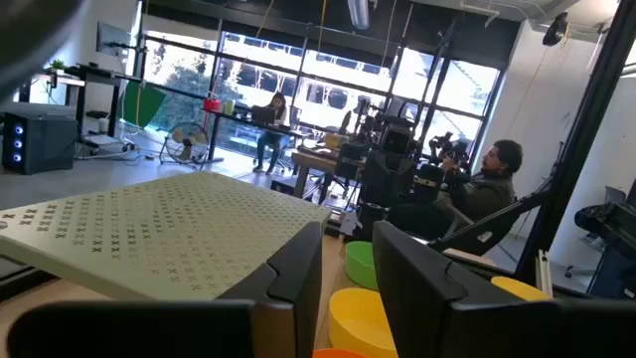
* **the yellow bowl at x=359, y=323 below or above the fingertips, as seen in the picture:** below
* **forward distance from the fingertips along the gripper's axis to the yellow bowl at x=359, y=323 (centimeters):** 24
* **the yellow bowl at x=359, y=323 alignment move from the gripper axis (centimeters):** right: 4 / down: 27
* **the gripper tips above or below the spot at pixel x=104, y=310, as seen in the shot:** above
